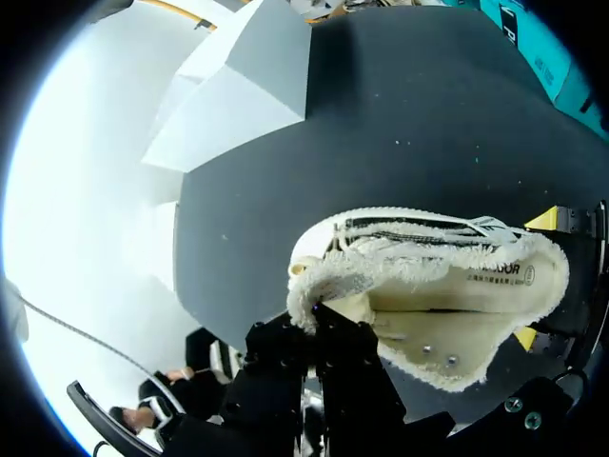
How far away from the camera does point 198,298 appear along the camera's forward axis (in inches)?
15.25

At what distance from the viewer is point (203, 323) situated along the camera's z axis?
0.381 m

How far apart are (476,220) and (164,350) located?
171.1 centimetres

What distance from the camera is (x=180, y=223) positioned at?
0.447m

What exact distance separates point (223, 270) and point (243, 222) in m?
0.101

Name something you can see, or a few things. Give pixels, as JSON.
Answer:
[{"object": "shoe tongue", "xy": [328, 286]}]

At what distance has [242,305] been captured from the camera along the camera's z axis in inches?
11.74

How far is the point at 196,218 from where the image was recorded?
0.392 meters

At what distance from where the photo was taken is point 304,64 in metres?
0.236

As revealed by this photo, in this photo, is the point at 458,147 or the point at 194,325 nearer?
the point at 458,147

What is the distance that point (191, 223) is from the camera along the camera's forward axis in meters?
0.406

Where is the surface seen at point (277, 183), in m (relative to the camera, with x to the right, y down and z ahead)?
(-0.045, -0.070, 0.266)

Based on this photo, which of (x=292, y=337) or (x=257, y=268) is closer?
(x=292, y=337)

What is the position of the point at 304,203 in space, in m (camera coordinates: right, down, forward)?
(-0.006, -0.037, 0.241)

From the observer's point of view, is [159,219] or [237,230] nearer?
[237,230]

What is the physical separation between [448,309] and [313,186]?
0.641 feet

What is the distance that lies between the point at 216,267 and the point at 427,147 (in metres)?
0.372

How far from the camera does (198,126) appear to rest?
233 millimetres
